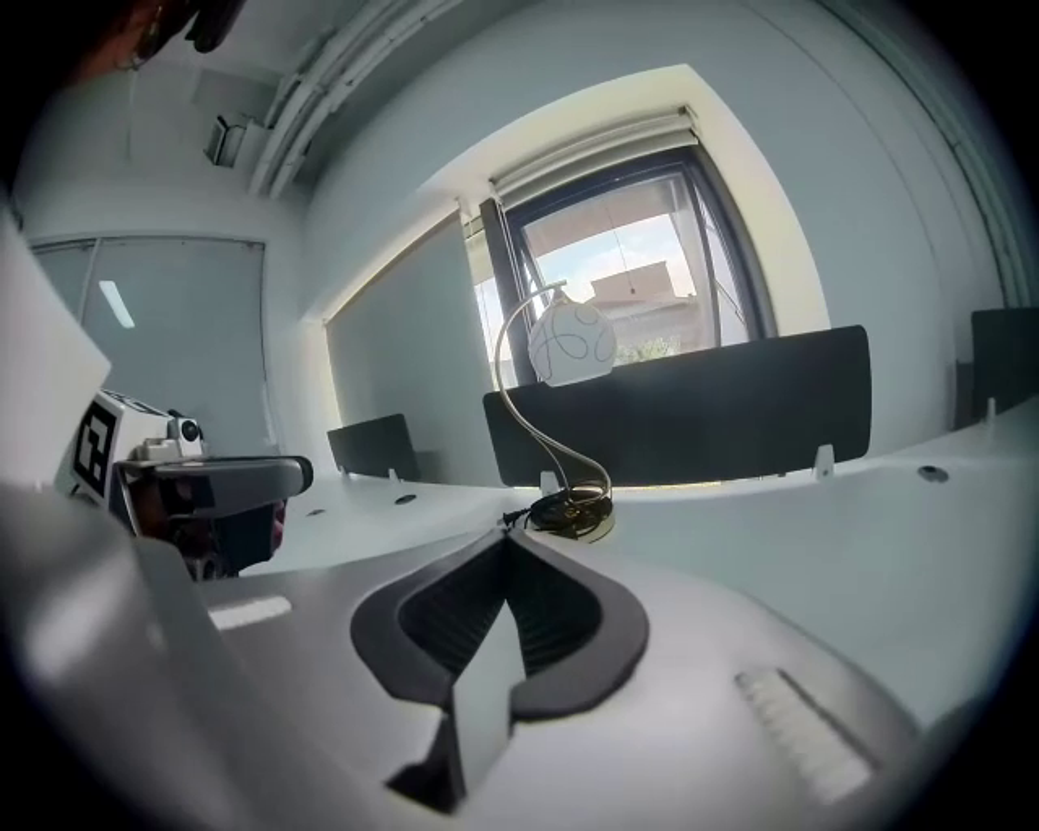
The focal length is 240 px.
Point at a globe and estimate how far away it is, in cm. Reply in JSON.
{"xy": [572, 346], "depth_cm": 30.4}
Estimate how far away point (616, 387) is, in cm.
41.5
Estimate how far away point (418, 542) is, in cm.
41.9
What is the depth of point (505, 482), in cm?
58.4
